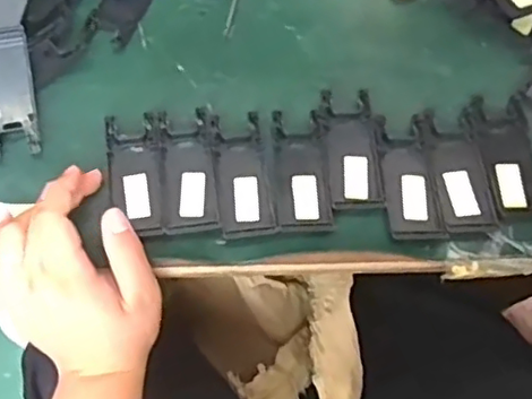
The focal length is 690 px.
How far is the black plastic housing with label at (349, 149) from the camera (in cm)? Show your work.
Edges: (328, 91), (350, 208)
Physical span ~ 8.9 cm
Span in the image = sqrt((350 - 328)**2 + (208 - 91)**2) = 119 px
Distance from the camera = focal length * physical span / span in the image = 690 * 8.9 / 119 = 51.6 cm
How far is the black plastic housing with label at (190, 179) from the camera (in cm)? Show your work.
Edges: (196, 112), (204, 232)
Physical span ~ 8.8 cm
Span in the image = sqrt((204 - 196)**2 + (232 - 112)**2) = 120 px
Distance from the camera = focal length * physical span / span in the image = 690 * 8.8 / 120 = 50.6 cm
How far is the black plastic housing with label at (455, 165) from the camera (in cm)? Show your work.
Edges: (430, 112), (466, 232)
Physical span ~ 9.3 cm
Span in the image = sqrt((466 - 430)**2 + (232 - 112)**2) = 125 px
Distance from the camera = focal length * physical span / span in the image = 690 * 9.3 / 125 = 51.3 cm
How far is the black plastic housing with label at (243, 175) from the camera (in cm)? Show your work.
Edges: (250, 112), (270, 233)
Physical span ~ 9.0 cm
Span in the image = sqrt((270 - 250)**2 + (233 - 112)**2) = 123 px
Distance from the camera = focal length * physical span / span in the image = 690 * 9.0 / 123 = 50.5 cm
